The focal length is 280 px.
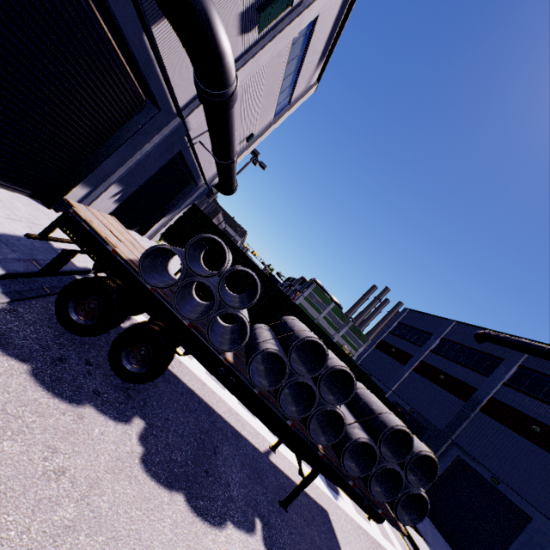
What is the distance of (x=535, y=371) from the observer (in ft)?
65.0

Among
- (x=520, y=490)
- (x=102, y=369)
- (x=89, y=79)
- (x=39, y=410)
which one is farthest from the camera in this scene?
(x=520, y=490)

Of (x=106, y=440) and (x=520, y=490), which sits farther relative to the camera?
(x=520, y=490)

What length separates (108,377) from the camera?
4887 millimetres

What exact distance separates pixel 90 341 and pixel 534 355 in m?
26.9

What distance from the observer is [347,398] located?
582cm

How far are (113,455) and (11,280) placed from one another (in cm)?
342

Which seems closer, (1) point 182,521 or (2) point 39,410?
(2) point 39,410

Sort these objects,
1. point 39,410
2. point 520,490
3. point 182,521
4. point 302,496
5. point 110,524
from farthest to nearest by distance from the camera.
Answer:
point 520,490 → point 302,496 → point 182,521 → point 39,410 → point 110,524

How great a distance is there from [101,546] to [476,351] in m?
29.7

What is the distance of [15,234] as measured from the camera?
5.61 metres

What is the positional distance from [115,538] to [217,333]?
11.8ft

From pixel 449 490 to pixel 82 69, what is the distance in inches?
1092

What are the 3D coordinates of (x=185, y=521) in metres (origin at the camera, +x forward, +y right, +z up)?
(3.84, -1.25, -3.44)

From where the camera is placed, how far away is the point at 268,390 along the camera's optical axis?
6.12 m

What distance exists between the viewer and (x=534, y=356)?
65.0ft

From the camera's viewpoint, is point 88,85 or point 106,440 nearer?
point 106,440

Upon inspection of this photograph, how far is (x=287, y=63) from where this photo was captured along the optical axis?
12.7 meters

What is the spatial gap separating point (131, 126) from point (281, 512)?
10739mm

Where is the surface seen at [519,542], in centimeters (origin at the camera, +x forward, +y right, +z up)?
(1425, 1267, -1387)

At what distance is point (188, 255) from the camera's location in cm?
541

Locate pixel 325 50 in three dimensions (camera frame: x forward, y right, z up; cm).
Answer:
(1505, 275, 1230)

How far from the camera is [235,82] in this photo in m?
7.39
